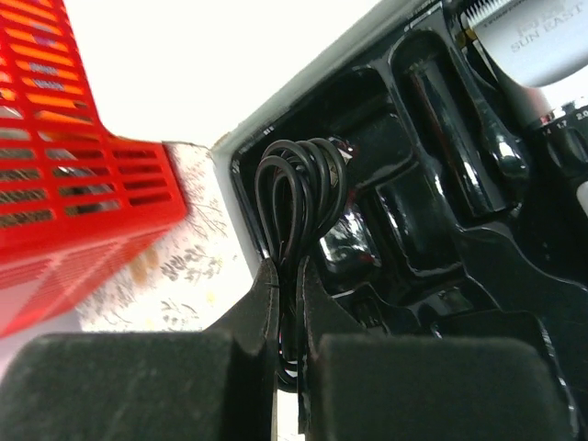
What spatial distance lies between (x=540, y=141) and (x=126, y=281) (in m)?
0.45

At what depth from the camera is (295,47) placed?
0.17m

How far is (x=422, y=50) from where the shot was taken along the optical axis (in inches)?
5.68

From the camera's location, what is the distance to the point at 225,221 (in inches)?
12.34

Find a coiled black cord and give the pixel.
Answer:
(299, 179)

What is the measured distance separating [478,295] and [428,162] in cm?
5.8

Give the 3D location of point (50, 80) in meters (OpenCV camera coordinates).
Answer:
(-0.190, -0.113, 0.279)

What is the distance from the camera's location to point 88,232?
0.26 meters

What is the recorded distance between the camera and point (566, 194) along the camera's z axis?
4.89 inches

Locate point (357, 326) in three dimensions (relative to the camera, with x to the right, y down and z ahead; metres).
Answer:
(0.015, 0.024, 0.084)

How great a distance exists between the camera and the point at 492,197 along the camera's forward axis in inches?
5.43

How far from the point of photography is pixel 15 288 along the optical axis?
0.28m

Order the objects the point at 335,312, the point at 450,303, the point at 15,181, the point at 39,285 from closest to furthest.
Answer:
the point at 335,312, the point at 450,303, the point at 15,181, the point at 39,285

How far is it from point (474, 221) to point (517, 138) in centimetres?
3.4

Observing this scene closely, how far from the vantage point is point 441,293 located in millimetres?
159

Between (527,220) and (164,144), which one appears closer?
(527,220)

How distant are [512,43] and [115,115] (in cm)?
18.6

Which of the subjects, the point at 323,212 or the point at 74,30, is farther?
the point at 74,30
